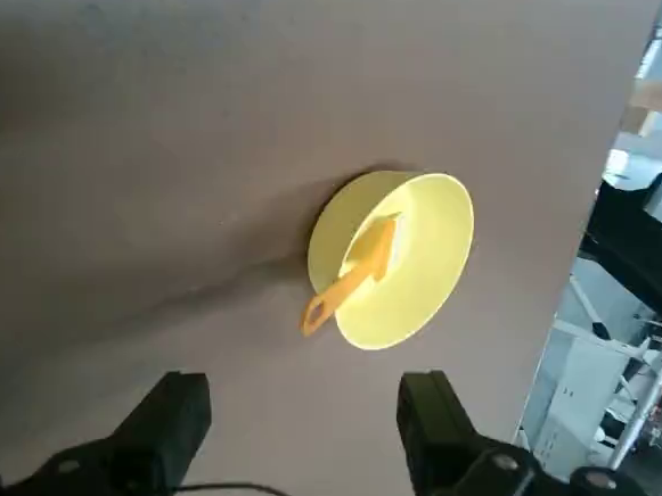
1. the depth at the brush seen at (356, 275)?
approx. 24.8 cm
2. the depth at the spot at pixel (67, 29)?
approx. 15.8 cm
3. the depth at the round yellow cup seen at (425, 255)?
approx. 31.5 cm
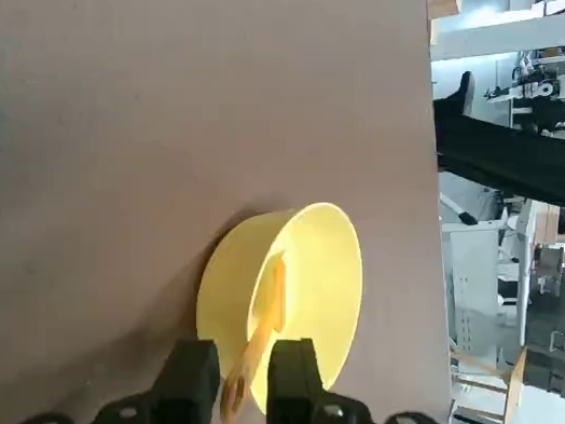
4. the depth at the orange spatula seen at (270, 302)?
approx. 24.1 cm
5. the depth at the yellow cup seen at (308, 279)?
approx. 27.4 cm
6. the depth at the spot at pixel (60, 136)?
approx. 15.2 cm
